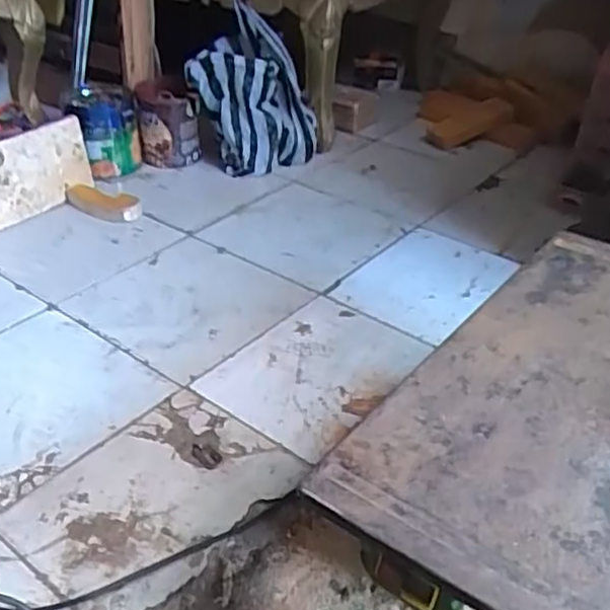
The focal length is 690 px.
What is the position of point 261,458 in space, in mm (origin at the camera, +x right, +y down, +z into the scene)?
(-51, 182, 813)

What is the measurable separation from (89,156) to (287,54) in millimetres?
420

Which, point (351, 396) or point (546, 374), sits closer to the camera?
point (546, 374)

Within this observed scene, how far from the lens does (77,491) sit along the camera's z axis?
2.505ft

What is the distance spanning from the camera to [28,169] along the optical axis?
3.995 feet

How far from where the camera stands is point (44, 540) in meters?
0.711

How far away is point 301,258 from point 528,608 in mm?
818

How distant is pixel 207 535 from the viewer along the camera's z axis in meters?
0.722

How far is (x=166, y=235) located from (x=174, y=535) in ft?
2.058

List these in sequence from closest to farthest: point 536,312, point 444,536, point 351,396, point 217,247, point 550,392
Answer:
point 444,536 < point 550,392 < point 536,312 < point 351,396 < point 217,247

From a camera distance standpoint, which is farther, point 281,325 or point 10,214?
point 10,214

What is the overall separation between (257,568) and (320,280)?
0.526 meters

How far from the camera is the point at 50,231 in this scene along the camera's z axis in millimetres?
1218

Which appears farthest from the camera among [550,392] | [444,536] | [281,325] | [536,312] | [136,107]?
[136,107]

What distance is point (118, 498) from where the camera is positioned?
0.755 metres

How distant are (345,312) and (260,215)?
0.313m

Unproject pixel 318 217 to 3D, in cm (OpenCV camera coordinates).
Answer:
(2.4, -15.9, 128.0)

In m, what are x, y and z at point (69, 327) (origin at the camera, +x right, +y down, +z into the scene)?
(-0.345, 0.033, 1.003)

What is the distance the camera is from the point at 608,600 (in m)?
0.424

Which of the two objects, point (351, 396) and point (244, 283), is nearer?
point (351, 396)

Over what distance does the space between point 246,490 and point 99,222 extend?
66.9 cm

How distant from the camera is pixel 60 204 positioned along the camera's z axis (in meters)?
1.264

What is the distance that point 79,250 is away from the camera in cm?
117.7
